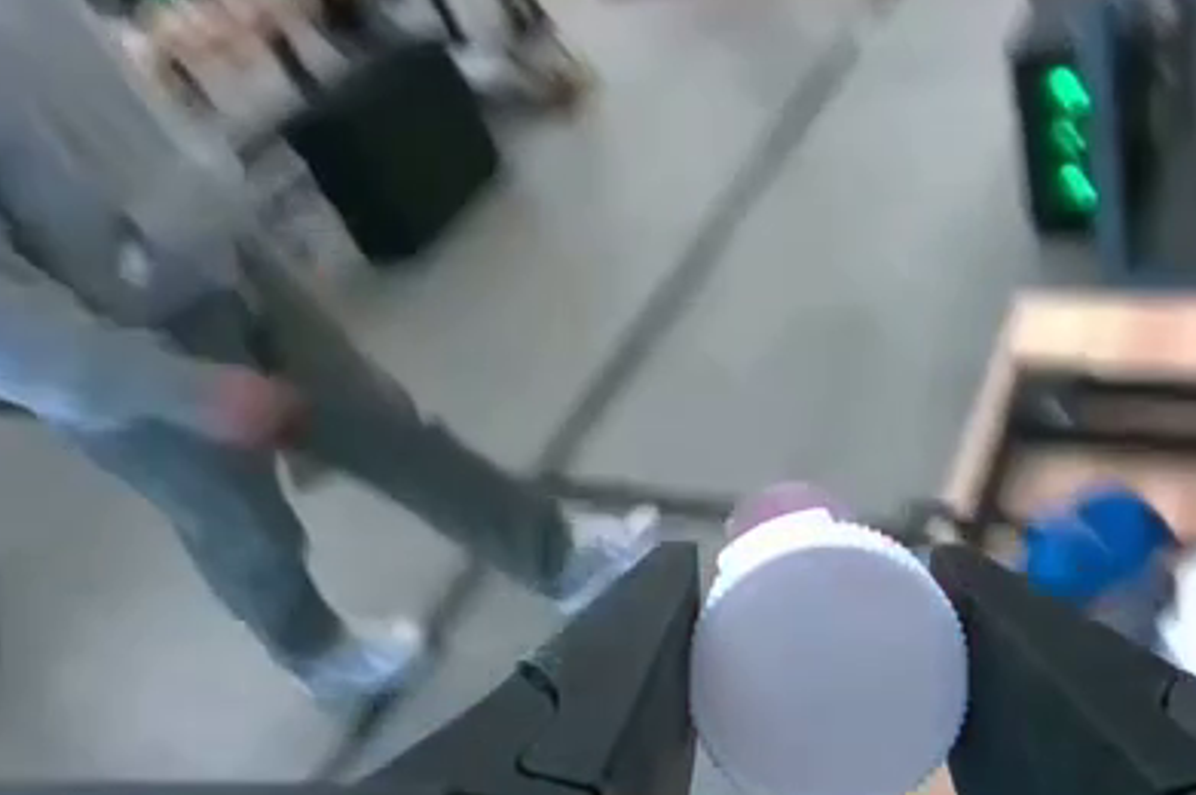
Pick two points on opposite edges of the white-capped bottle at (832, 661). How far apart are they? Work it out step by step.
Actual size ≈ 2.5 cm
Opposite edges: (703, 614), (964, 709)
Size in pixels = √((964 − 703)² + (709 − 614)²) = 278 px
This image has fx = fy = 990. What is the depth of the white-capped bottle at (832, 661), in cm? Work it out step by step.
Distance from the camera = focal length × actual size ÷ size in pixels = 990 × 2.5 ÷ 278 = 8.9 cm
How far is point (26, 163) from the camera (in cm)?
106.7
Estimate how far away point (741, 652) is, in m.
0.089
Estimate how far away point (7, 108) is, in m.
1.041
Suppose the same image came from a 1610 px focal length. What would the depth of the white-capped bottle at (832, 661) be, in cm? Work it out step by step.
Distance from the camera = focal length × actual size ÷ size in pixels = 1610 × 2.5 ÷ 278 = 14.5 cm
